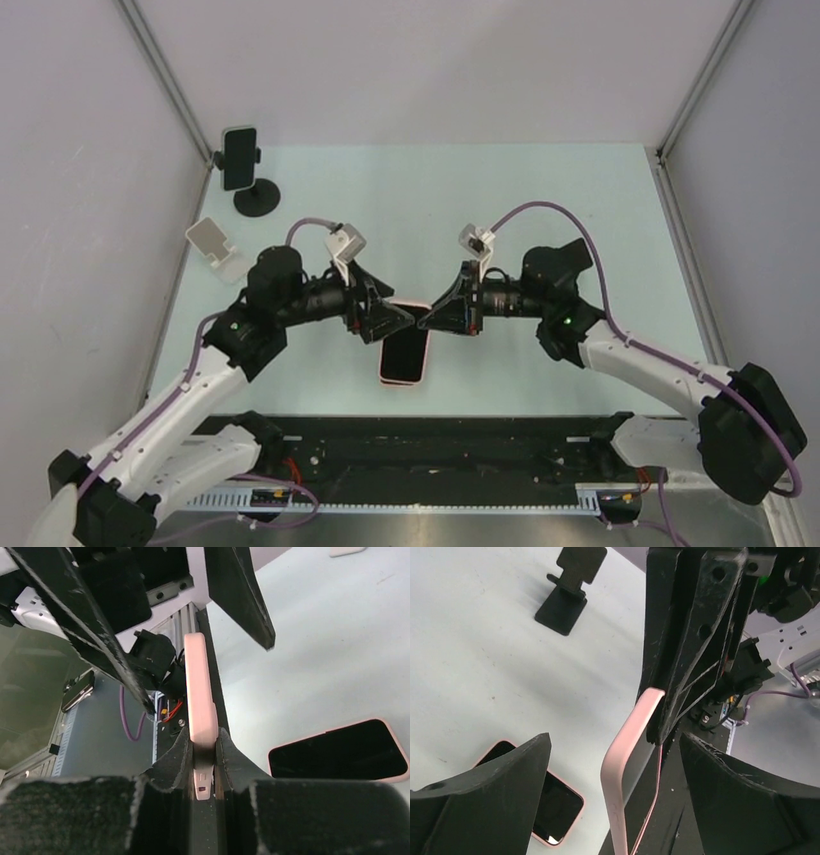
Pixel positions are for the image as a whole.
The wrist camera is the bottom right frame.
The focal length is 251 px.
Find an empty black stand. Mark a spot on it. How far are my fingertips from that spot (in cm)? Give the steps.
Where the fingertips would meet: pixel (614, 732), depth ≈ 14.9 cm
Empty black stand: pixel (570, 585), depth ≈ 42.7 cm
Ahead = object depth − fingertip depth = 42.7 − 14.9 = 27.8 cm
Right of the fingertips ≈ -7.8 cm
Down from the fingertips ≈ -21.9 cm
Straight-line distance = √(ahead² + right² + down²) = √(27.8² + (-7.8)² + (-21.9)²) = 36.2 cm
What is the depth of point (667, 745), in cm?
45.7
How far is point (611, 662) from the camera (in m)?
0.492
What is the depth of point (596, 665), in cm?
47.5
